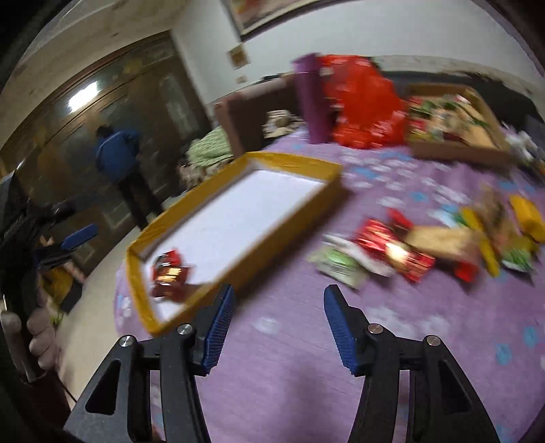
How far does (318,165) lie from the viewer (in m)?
0.299

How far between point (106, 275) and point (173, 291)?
267.2 cm

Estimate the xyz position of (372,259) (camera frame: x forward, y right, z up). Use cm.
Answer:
(17.7, 8.6, -2.3)

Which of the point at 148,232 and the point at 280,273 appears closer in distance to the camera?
the point at 280,273

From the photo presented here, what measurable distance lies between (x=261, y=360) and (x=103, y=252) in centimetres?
332.6

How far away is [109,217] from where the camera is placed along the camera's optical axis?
7.429 feet

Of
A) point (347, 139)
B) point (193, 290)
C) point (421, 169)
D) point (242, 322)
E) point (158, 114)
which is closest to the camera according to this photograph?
point (242, 322)

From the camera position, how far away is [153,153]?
252.3cm

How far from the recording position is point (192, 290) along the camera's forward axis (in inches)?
9.43

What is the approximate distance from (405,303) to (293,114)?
1.693 m

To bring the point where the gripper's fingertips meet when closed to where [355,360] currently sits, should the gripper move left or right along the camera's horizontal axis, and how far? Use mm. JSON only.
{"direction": "right", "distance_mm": 27}

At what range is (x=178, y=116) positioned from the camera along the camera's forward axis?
259.8 cm

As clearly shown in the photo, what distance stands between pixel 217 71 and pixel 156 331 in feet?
10.375

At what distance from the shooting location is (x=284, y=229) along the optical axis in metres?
0.222

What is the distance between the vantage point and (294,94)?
1.445 metres

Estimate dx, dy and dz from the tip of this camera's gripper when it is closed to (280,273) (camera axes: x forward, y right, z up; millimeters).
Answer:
(94, 1, -6)

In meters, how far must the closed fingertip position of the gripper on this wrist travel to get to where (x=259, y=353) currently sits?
0.078

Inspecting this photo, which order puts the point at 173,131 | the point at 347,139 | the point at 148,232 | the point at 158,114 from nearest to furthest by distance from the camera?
the point at 148,232, the point at 347,139, the point at 158,114, the point at 173,131

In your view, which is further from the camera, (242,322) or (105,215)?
(105,215)

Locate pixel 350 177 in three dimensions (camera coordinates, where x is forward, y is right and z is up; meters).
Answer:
(0.311, 0.115, 0.090)

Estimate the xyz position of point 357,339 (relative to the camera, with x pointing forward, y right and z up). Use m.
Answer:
(0.070, 0.031, -0.041)

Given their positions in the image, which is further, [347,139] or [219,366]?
[347,139]

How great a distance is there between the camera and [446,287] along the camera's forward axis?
5.64 inches

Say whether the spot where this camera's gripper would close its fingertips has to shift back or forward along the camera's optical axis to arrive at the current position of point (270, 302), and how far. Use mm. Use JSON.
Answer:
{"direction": "forward", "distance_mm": 71}

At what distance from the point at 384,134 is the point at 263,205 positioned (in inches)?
10.86

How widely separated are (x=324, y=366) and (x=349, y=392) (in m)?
0.031

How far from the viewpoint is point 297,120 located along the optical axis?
1386 millimetres
